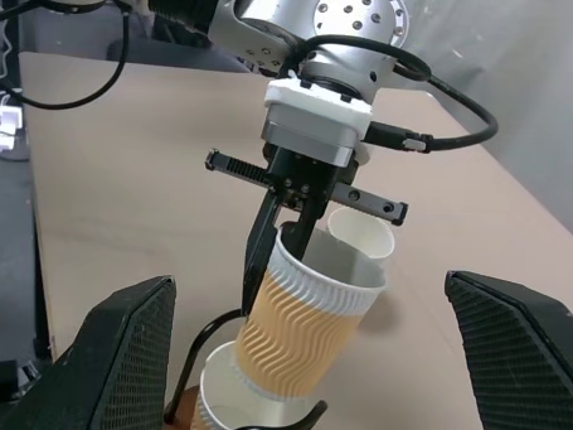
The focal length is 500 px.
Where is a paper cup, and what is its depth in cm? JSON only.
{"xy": [310, 305], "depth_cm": 25.7}
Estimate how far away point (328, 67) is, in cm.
27.2
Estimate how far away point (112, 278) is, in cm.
46.1
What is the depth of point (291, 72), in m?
0.289
